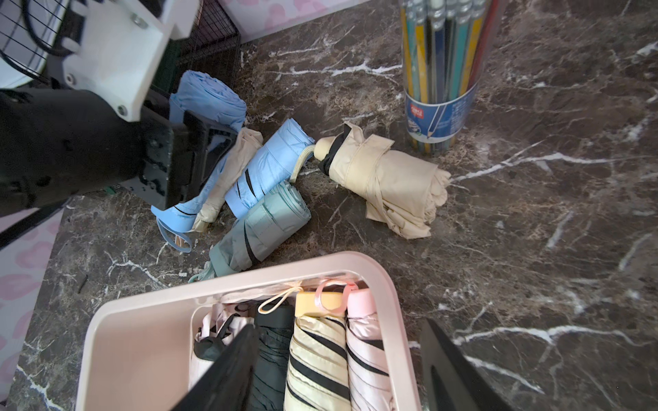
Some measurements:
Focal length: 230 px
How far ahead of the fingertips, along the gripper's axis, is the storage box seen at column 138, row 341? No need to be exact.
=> Approx. 4 in.
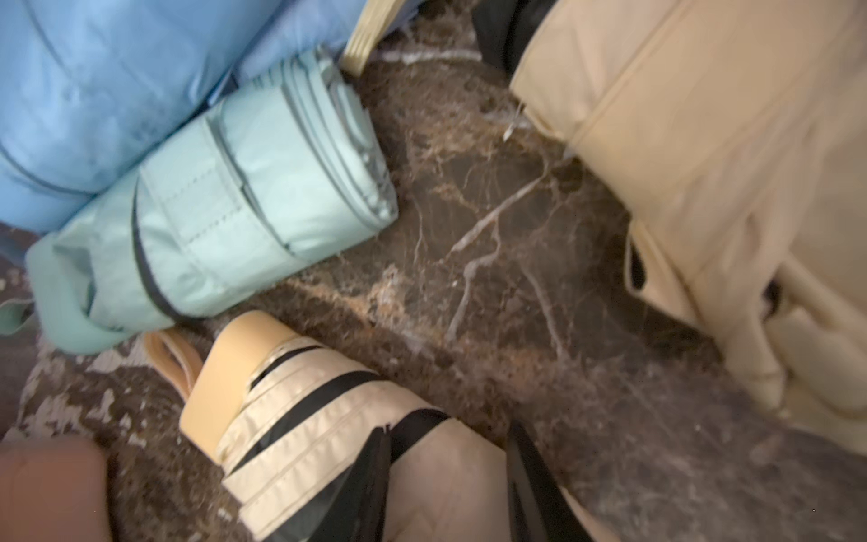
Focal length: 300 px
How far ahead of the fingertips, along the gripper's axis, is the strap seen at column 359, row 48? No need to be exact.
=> Approx. 3 in.
